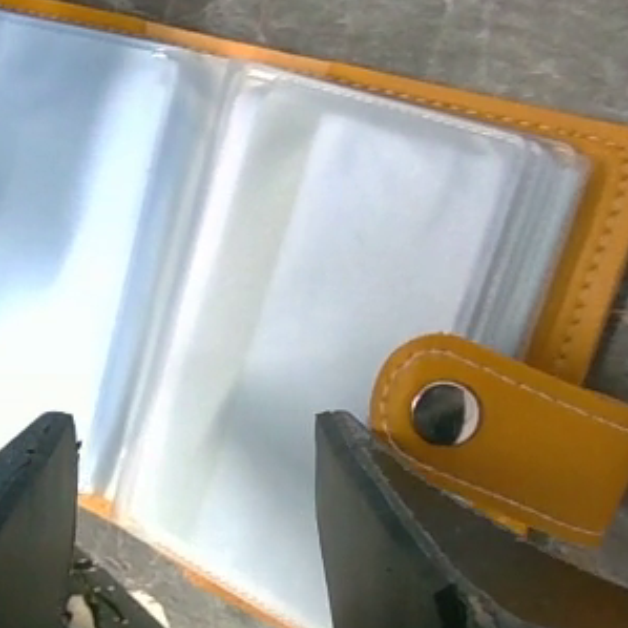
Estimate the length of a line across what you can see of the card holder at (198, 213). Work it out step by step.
True span ≈ 9.8 cm
Opposite edges: (184, 562), (297, 58)
Span in pixels = √((297 − 184)² + (562 − 58)²) = 517 px
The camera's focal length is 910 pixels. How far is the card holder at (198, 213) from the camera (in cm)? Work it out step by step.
Depth = focal length × true span / span in pixels = 910 × 9.8 / 517 = 17.2 cm
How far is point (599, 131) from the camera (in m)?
0.14
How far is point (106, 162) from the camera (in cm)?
18.2
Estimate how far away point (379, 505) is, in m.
0.10
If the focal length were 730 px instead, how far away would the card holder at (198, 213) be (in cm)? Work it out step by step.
Depth = focal length × true span / span in pixels = 730 × 9.8 / 517 = 13.8 cm
